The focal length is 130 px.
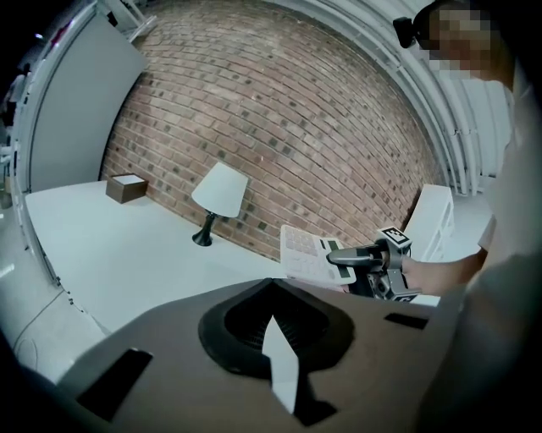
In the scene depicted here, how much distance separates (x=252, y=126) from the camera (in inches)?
21.92

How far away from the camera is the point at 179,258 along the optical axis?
0.394m

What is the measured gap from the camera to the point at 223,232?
68.5 centimetres

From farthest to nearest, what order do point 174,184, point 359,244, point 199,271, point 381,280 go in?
point 359,244, point 174,184, point 199,271, point 381,280

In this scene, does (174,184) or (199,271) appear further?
(174,184)

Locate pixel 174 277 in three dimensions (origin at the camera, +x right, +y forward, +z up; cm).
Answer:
(-30.0, 31.6, -19.1)

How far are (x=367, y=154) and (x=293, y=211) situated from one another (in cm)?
62.2

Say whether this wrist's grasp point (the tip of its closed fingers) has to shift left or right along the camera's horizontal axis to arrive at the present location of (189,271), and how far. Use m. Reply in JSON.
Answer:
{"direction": "left", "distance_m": 0.290}

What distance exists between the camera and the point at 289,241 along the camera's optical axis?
23.9 centimetres

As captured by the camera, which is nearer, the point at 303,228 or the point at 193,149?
the point at 193,149

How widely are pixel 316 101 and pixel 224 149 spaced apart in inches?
22.36

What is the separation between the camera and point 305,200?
2.268ft

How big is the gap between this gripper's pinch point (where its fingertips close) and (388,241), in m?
0.232

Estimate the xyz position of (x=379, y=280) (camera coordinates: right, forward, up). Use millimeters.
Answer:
(202, 182, -121)

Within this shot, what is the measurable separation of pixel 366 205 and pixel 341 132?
0.497 metres

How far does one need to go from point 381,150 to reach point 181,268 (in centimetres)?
127.3

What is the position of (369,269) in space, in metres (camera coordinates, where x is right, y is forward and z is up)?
(0.186, 0.198, -0.102)

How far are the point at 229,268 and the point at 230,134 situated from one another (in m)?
0.630

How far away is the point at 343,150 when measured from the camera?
2.093ft

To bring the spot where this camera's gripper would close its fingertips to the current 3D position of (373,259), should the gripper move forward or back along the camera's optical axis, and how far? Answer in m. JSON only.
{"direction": "forward", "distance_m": 0.083}

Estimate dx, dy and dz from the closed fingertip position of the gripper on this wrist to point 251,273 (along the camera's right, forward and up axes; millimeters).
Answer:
(-103, 441, -211)

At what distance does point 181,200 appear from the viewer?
0.608 meters

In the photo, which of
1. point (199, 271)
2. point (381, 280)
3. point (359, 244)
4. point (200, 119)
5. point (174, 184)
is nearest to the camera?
point (381, 280)

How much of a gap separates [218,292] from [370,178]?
3.216 ft

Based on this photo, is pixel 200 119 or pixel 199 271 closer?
pixel 199 271

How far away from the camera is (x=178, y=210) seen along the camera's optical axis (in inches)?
24.33

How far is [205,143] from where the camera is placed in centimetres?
54.9
